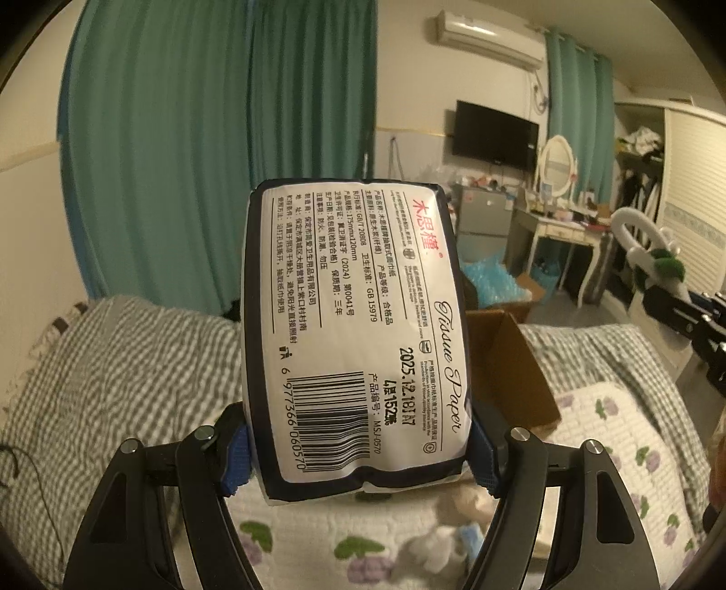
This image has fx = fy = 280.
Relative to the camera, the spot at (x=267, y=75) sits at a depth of 1.428 meters.
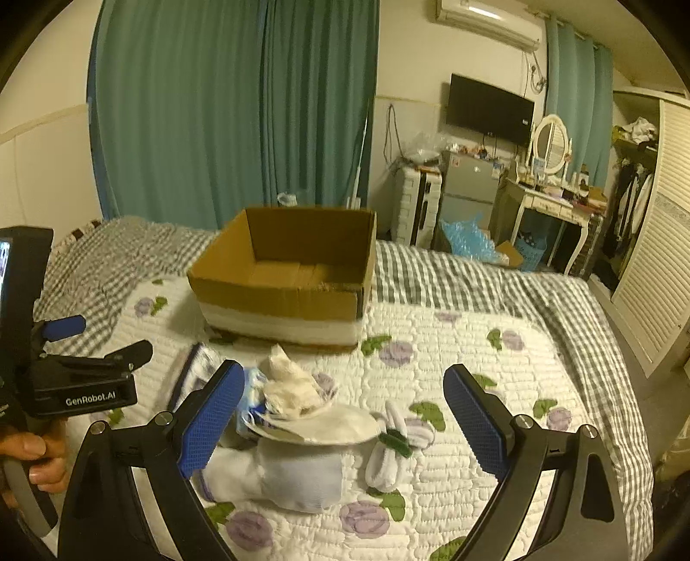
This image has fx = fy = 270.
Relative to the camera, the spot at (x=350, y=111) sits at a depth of 1.747 meters.
